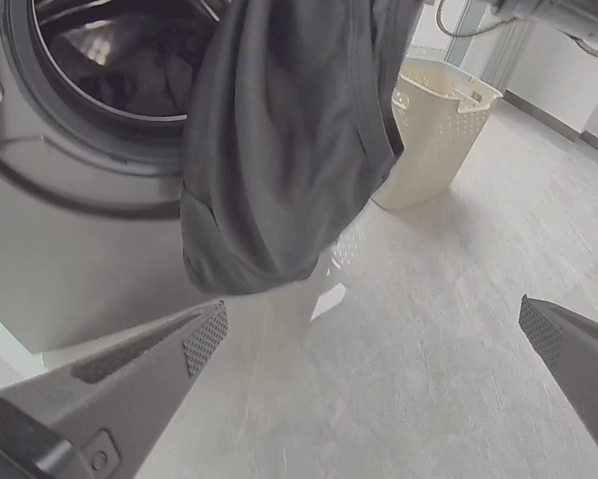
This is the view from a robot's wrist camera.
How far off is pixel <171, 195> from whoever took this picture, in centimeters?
Roughly 35.4 cm

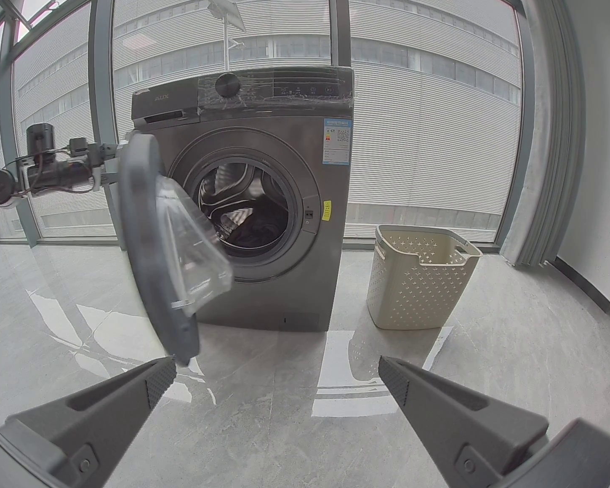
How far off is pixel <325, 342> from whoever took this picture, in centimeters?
Roughly 75.8 cm

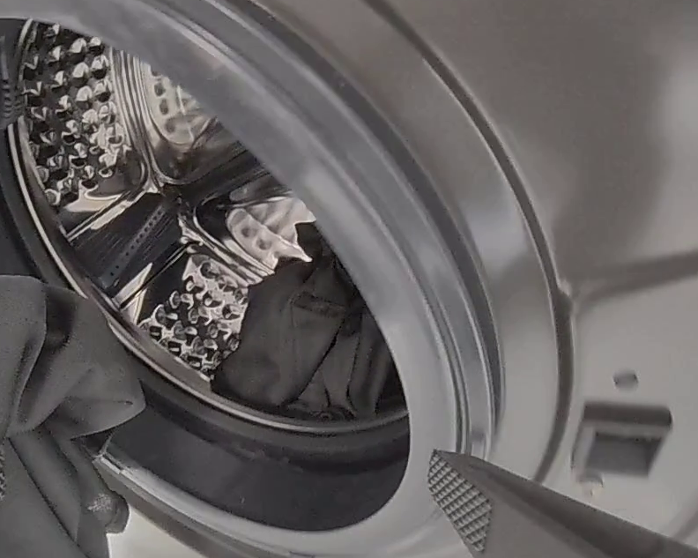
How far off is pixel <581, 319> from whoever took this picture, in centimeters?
Roughly 9.5 cm

